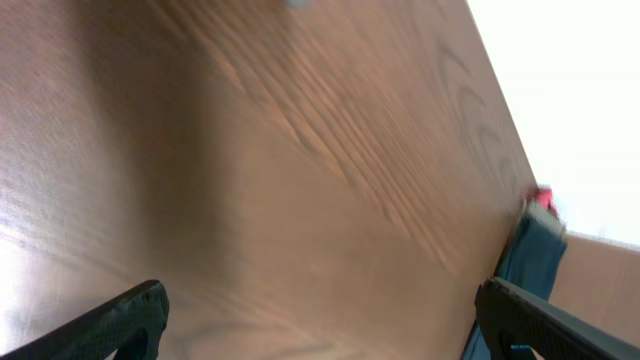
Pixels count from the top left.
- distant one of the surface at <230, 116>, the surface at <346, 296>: The surface at <346, 296>
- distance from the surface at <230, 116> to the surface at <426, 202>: 13.7 inches
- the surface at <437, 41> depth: 18.0 inches
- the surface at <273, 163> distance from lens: 12.6 inches
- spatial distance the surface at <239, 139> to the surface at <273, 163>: 1.7 inches
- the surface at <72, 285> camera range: 9.0 inches
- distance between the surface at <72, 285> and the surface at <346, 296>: 11.7 inches
